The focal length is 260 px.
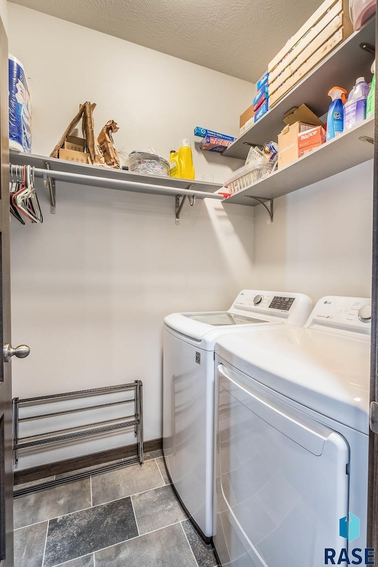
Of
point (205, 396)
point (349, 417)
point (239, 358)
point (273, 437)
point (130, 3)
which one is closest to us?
point (349, 417)

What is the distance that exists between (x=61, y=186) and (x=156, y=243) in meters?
0.70

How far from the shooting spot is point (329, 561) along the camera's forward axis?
1.93ft

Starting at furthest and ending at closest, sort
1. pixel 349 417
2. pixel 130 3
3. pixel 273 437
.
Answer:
pixel 130 3, pixel 273 437, pixel 349 417

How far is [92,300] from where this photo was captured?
175 cm

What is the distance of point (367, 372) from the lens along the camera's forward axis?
27.7 inches

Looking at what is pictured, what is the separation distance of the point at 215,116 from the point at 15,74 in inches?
54.2

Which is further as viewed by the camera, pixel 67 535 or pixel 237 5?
pixel 237 5

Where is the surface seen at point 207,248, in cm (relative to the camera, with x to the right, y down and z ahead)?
(14, -28, 207)

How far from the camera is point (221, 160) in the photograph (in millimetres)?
2125

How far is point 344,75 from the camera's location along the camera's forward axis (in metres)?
1.19

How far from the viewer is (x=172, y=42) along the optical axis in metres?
1.79

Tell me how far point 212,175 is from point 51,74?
3.86ft

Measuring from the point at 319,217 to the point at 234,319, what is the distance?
2.61 feet

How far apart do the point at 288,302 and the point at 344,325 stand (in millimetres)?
388

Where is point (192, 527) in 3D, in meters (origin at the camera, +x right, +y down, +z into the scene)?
(0.02, 1.23, 1.33)

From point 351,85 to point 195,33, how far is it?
1.10m

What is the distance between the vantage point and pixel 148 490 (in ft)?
5.10

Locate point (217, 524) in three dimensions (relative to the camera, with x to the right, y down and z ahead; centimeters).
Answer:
(12, 105, 115)

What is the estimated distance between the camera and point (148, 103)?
1872 millimetres

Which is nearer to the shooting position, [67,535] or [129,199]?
[67,535]

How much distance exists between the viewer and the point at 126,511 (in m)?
1.41

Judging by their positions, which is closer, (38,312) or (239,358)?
(239,358)
